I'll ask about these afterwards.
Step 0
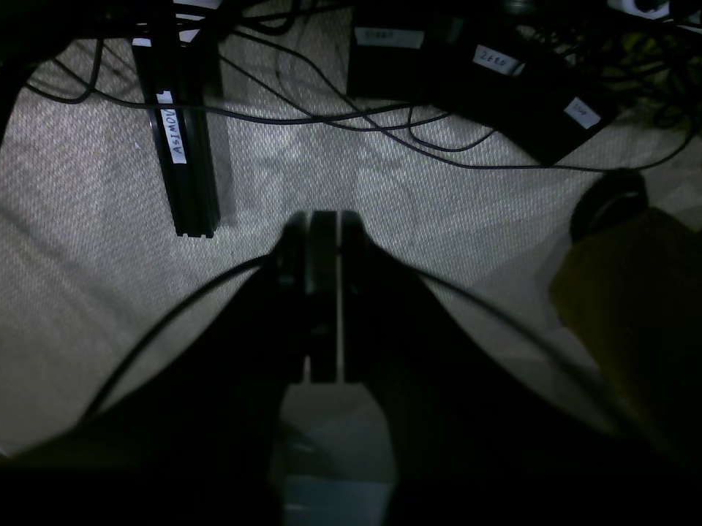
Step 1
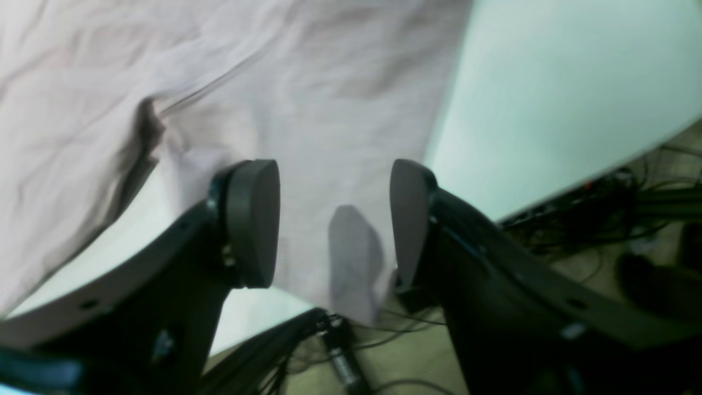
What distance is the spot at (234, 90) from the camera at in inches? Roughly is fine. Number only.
10
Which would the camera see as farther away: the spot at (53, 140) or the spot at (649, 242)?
spot at (649, 242)
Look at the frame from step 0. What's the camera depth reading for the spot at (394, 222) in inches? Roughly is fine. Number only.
29
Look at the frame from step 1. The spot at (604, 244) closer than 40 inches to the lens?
Yes
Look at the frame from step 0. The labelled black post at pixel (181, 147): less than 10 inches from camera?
No
